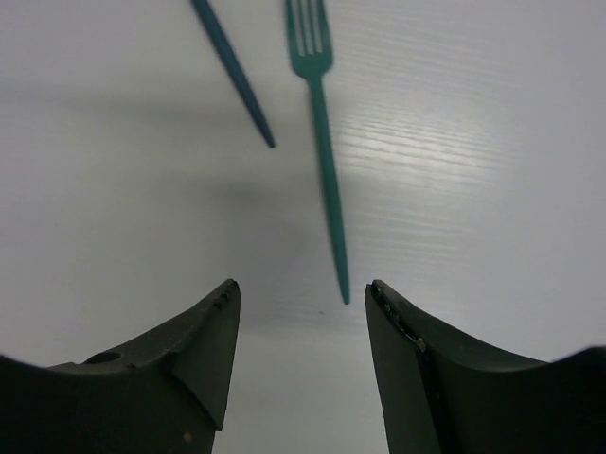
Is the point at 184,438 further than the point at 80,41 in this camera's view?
No

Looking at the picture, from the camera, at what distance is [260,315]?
0.231 m

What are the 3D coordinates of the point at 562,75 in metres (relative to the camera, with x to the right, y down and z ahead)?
(0.140, -0.083, 0.195)

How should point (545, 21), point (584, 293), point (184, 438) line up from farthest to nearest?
point (584, 293), point (545, 21), point (184, 438)

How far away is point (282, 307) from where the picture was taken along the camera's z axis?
0.229 m

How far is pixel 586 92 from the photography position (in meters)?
0.197

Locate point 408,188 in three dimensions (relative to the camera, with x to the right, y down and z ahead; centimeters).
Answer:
(6.0, -2.3, 21.1)

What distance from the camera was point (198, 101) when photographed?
0.201 m

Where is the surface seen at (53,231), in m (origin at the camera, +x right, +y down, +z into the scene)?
(-0.147, 0.001, 0.220)

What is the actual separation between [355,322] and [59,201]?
0.189 meters

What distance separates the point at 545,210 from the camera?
213mm

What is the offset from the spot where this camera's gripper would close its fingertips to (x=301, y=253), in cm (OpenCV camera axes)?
(0.2, -1.0, 7.2)

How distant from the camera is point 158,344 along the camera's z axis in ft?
0.276

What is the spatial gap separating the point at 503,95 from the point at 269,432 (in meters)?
0.254

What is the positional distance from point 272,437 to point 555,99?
0.270 m

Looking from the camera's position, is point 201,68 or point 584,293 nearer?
point 201,68

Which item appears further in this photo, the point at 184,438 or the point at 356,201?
the point at 356,201

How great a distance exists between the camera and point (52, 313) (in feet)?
0.765

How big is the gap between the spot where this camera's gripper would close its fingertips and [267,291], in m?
0.082

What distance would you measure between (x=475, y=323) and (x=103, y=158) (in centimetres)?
24.2

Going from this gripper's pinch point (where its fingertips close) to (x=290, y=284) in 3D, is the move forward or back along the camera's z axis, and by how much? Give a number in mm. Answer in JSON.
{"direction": "forward", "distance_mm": 77}

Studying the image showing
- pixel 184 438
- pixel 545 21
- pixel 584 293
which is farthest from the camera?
pixel 584 293

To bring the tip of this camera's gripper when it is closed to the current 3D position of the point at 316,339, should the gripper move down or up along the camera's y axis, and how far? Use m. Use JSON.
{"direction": "down", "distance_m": 0.045}

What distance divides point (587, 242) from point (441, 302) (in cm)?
9.2

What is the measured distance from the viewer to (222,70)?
0.646 feet

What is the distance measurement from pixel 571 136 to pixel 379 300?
0.534 ft

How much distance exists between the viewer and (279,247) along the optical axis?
22.0 cm
